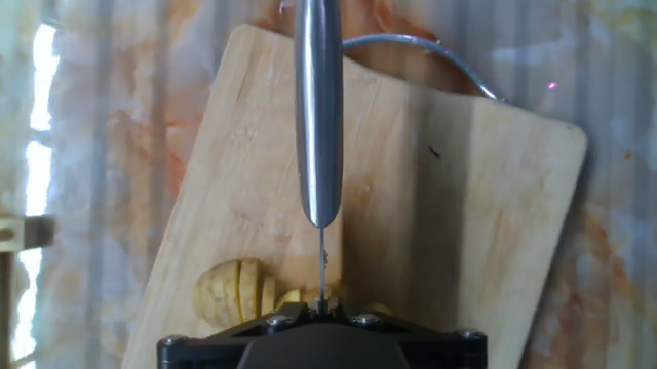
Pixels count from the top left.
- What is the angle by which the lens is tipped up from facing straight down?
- 2°.
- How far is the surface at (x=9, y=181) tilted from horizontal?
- 0°.
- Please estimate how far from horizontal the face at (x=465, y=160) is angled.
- 1°.
